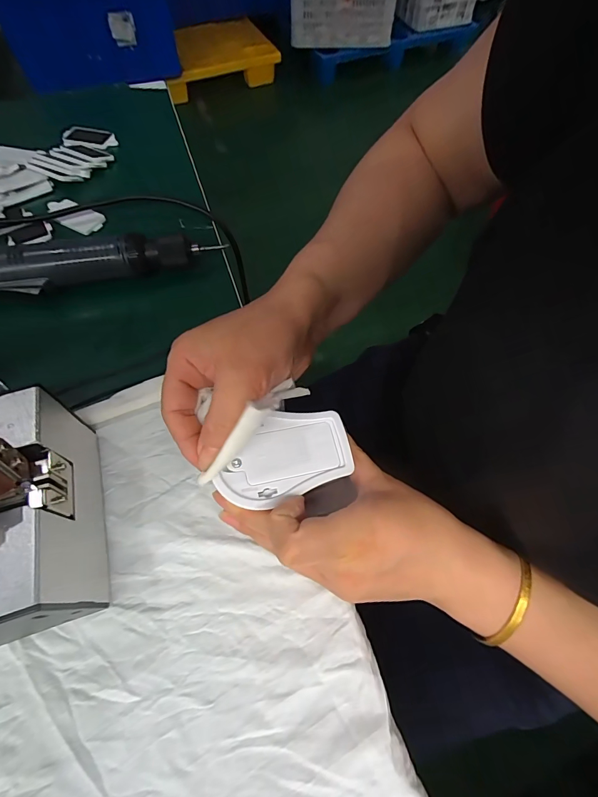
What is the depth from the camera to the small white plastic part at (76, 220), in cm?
41.0
